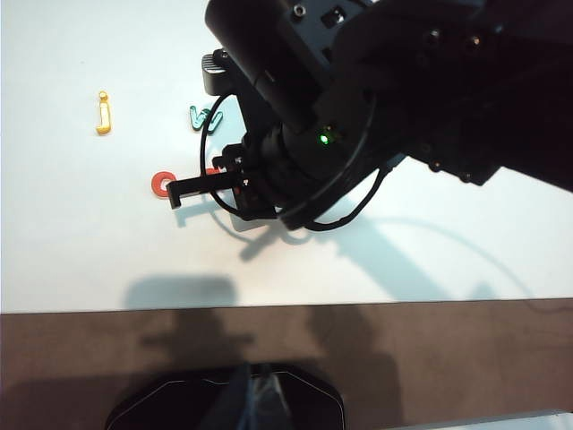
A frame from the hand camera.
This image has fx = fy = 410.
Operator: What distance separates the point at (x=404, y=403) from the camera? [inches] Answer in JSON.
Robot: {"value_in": 44.0}
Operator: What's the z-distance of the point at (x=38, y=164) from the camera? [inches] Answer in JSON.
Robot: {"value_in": 14.6}
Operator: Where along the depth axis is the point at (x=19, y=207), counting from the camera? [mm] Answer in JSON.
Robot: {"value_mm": 359}
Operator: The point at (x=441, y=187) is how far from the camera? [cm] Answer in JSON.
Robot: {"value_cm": 43.0}
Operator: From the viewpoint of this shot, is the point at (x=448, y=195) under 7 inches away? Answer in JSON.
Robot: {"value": false}
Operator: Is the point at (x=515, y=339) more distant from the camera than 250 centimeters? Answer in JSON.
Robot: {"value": false}
